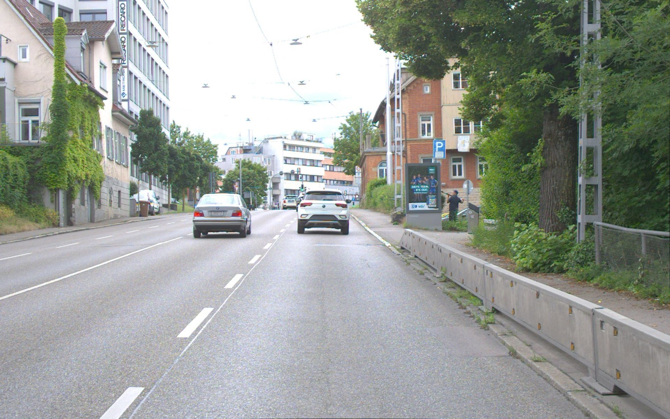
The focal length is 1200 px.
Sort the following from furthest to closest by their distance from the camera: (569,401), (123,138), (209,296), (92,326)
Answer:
(123,138) → (209,296) → (92,326) → (569,401)

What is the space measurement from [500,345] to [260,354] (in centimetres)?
245

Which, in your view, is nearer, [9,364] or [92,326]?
[9,364]

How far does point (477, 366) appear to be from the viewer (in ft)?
34.6

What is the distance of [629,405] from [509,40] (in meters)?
18.1

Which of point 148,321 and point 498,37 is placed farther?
point 498,37

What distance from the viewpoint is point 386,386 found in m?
9.32

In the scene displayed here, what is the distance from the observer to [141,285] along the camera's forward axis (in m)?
18.7

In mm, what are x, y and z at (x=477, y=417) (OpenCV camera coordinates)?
(987, 1432, 8144)

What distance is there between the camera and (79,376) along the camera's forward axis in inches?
376

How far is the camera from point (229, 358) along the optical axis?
10780mm

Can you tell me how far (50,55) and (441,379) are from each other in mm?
51804

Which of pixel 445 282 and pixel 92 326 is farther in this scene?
pixel 445 282

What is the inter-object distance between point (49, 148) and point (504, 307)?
42720 mm

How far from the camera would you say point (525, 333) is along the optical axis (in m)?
12.4

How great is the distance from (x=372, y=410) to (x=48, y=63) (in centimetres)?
5293

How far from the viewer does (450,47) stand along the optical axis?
23161mm

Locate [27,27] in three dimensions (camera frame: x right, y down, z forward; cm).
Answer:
(-1496, -865, 5865)

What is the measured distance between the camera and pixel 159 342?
1174 centimetres

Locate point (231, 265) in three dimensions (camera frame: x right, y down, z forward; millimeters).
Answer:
(-1977, 1164, 23324)

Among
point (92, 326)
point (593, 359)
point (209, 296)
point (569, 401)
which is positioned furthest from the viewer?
point (209, 296)

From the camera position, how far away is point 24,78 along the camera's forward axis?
58172 millimetres

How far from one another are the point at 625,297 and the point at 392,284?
4783 millimetres
